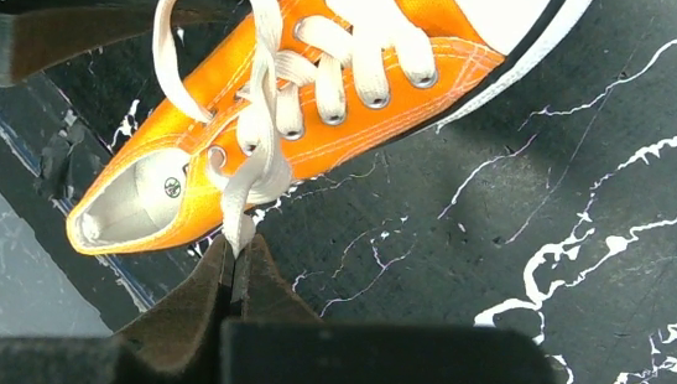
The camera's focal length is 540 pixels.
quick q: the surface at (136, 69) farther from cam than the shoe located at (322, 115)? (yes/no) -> Yes
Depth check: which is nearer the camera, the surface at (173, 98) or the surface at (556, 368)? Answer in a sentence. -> When the surface at (173, 98) and the surface at (556, 368) are compared by distance to the camera, the closer is the surface at (173, 98).
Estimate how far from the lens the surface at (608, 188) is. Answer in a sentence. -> The surface at (608, 188) appears at a camera distance of 21.6 centimeters.
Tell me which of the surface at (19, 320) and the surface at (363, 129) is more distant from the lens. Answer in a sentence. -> Given the surface at (19, 320) and the surface at (363, 129), the farther one from the lens is the surface at (19, 320).
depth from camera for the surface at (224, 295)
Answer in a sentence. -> From the viewpoint of this photo, the surface at (224, 295) is 9.7 centimeters away.
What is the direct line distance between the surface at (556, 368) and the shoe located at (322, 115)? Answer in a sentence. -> The Euclidean distance from the surface at (556, 368) to the shoe located at (322, 115) measures 15.4 centimeters.
